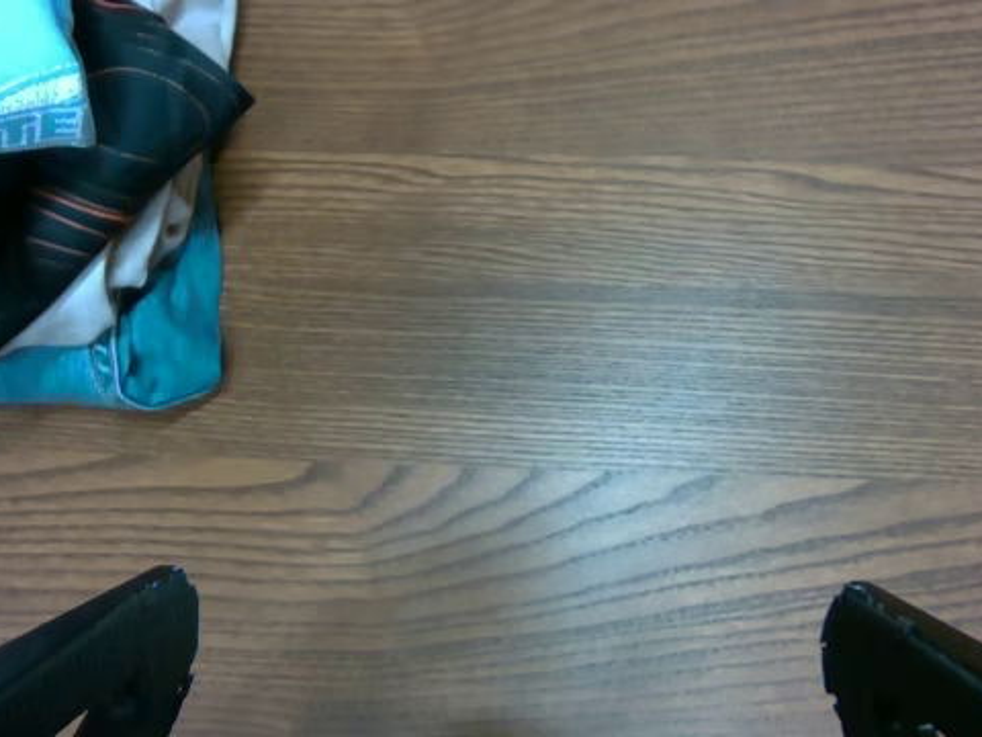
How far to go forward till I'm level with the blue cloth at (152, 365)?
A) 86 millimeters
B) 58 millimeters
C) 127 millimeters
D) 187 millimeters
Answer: D
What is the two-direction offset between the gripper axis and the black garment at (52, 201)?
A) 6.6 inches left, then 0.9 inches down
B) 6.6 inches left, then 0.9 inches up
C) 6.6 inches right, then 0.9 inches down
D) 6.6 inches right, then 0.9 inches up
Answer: B
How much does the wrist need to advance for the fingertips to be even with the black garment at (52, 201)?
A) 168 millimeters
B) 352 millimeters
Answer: A
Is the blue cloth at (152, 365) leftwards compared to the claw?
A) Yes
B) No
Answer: A
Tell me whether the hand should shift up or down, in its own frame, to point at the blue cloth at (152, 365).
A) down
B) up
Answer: A
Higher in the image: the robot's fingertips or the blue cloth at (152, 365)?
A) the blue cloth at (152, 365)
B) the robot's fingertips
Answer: A
